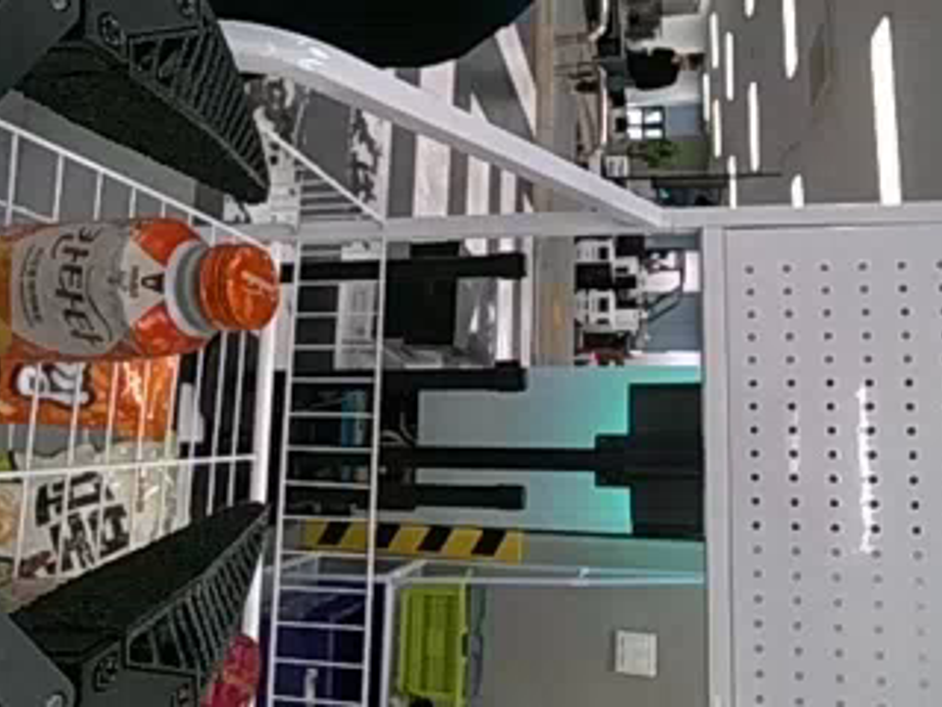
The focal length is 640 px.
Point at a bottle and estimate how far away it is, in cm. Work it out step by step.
Pixel: (113, 290)
Edges: (128, 223), (134, 358)
Size in pixels = √((134 - 128)² + (358 - 223)²) = 135 px
Actual size ≈ 5.7 cm
Depth = focal length × actual size / size in pixels = 640 × 5.7 / 135 = 27.0 cm
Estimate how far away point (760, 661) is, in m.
0.418
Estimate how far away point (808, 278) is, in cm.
43.9
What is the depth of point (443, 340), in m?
2.003
